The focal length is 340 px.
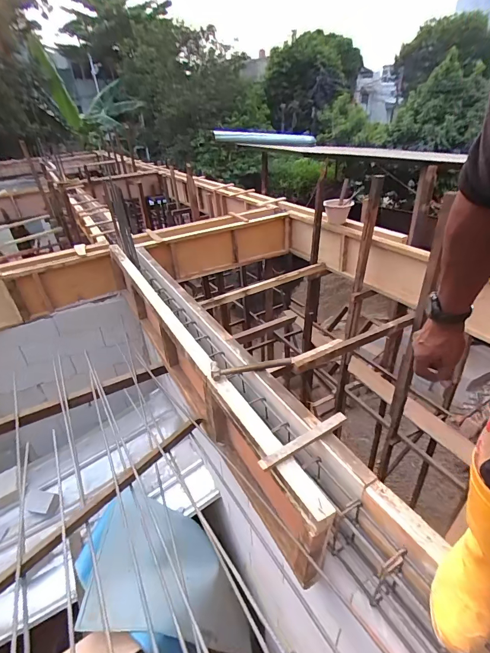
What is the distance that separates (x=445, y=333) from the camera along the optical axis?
0.547m

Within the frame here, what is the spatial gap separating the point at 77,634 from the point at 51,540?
3.396ft

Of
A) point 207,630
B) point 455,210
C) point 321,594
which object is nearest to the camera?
point 455,210

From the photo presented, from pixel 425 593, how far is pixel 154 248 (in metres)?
2.485

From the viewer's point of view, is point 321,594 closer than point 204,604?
Yes

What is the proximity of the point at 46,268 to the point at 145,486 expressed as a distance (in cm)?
161.5

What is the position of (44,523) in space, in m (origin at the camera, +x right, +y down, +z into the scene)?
(-1.303, 1.280, 2.189)

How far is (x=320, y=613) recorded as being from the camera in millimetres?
1181

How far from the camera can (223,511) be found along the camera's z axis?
2.128 metres

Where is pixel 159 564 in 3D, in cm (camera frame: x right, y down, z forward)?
(-47.7, 133.4, 188.9)

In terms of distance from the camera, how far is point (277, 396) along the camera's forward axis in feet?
3.941

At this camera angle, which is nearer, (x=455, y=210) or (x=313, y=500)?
(x=455, y=210)

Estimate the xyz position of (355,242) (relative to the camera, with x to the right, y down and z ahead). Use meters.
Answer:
(0.883, -0.674, 2.690)

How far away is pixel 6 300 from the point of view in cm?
225.4

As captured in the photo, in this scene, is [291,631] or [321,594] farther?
[291,631]

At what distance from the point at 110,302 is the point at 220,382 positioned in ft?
5.598

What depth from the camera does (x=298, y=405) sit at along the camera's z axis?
1.139m

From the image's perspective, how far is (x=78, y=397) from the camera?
1.749 metres

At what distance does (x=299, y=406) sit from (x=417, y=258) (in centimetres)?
172.2

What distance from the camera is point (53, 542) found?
1.075 meters

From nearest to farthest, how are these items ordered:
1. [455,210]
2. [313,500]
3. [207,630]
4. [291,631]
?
[455,210] → [313,500] → [291,631] → [207,630]

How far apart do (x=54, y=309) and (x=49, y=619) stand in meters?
1.822

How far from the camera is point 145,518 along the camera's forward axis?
2022mm
